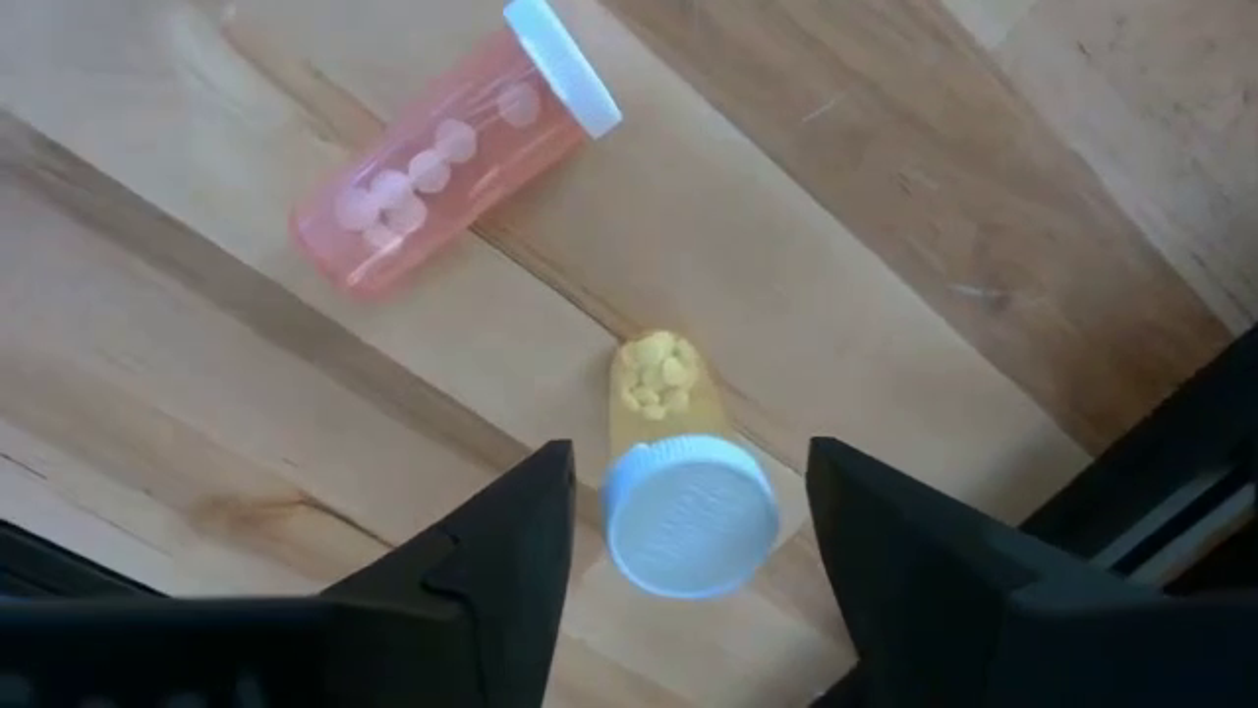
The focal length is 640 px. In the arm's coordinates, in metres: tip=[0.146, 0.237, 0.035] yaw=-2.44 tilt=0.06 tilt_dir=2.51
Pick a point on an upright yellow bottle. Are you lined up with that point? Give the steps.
Upright yellow bottle: at (675, 469)
Spot straight below the gripper: (703, 463)
Error right in the image ~ -0.005 m
Error up in the image ~ 0.007 m
Image right, in the arm's axes = (cos(yaw), sin(yaw)) = (cos(-2.44), sin(-2.44)) = (-0.764, -0.645)
Image up, in the arm's axes = (-sin(yaw), cos(yaw)) = (0.645, -0.764)
Move = error right * image right + error up * image up = -0.005 * (-0.764, -0.645) + 0.007 * (0.645, -0.764) = (0.008, -0.002) m
New position = tip + move = (0.146, 0.237) + (0.008, -0.002) = (0.154, 0.235) m
Length of the move = sqrt(0.008**2 + (-0.002)**2) = 0.008 m
Lined up (within 0.02 m)? 0.008 < 0.02, so yes
